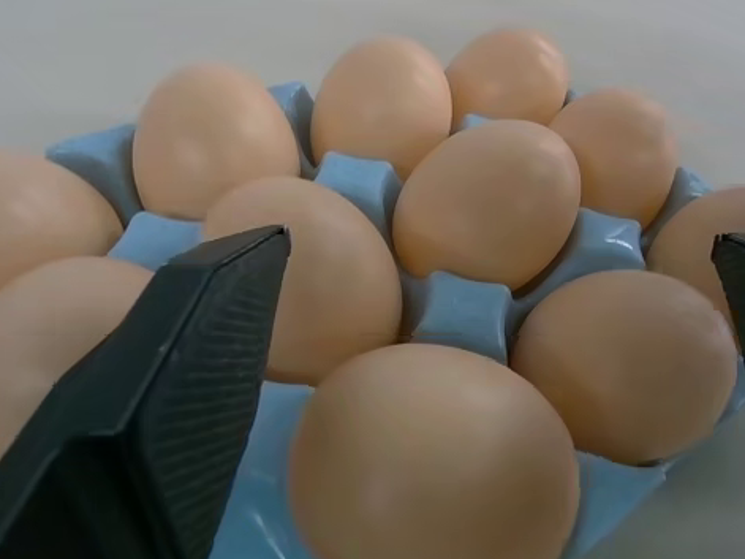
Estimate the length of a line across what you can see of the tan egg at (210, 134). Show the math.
Real span ≈ 3.7 cm
Endpoints: (133, 170), (277, 104)
Span in pixels = √((277 − 133)² + (170 − 104)²) = 158 px
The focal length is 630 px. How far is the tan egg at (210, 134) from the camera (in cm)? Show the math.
Distance from the camera = focal length × real span ÷ span in pixels = 630 × 3.7 ÷ 158 = 14.8 cm
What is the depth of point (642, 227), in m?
0.178
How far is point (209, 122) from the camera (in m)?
0.147
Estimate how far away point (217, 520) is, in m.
0.073
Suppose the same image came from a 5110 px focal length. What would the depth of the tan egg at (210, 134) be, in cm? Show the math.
Distance from the camera = focal length × real span ÷ span in pixels = 5110 × 3.7 ÷ 158 = 119.7 cm
